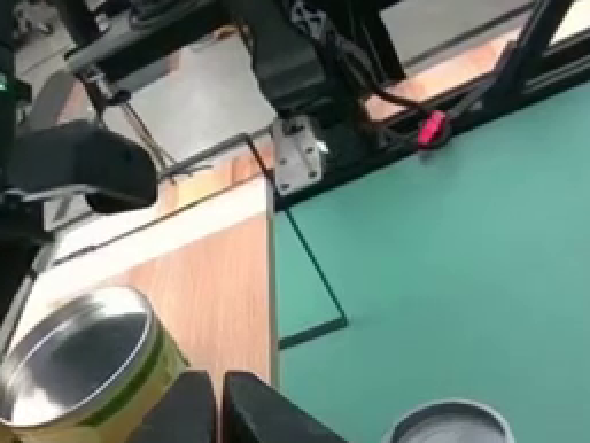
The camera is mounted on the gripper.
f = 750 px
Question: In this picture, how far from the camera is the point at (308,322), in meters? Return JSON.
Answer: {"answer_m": 0.61}

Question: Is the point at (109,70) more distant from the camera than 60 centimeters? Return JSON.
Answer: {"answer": true}

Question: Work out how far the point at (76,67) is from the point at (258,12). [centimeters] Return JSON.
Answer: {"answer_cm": 58}

